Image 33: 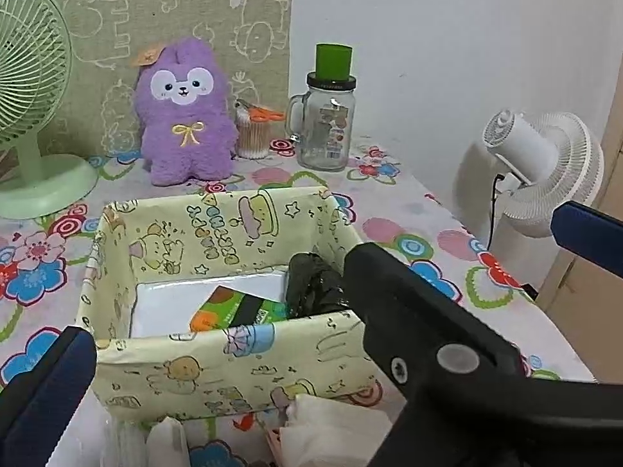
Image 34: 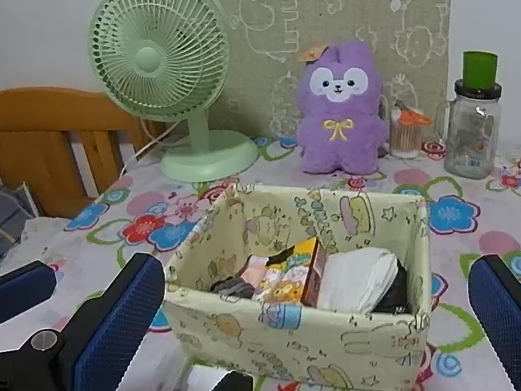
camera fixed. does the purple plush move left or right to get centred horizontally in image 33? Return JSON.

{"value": "right"}

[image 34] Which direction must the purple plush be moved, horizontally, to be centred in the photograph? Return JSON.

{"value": "left"}

